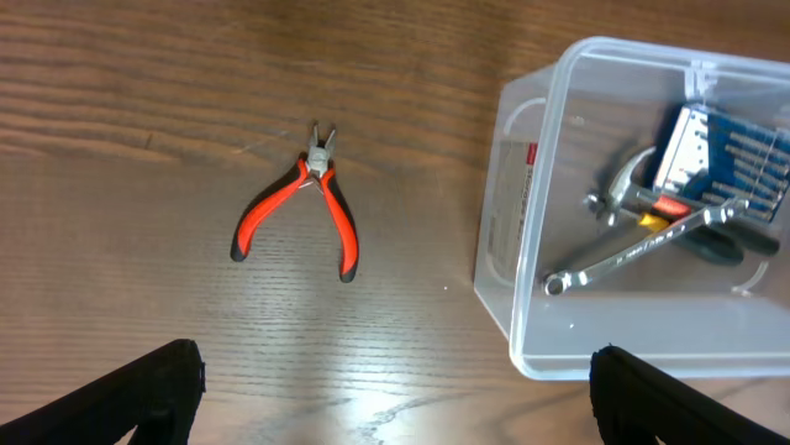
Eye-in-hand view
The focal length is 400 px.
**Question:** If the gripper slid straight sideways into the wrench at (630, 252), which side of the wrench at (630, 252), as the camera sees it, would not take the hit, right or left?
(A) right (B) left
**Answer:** A

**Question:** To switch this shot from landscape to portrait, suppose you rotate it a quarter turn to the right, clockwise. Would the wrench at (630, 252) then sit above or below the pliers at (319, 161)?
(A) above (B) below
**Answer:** B

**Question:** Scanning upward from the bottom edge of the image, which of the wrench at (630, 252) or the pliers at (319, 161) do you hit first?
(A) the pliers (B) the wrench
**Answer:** B

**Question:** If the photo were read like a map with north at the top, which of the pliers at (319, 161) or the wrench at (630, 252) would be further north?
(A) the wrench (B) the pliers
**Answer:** B

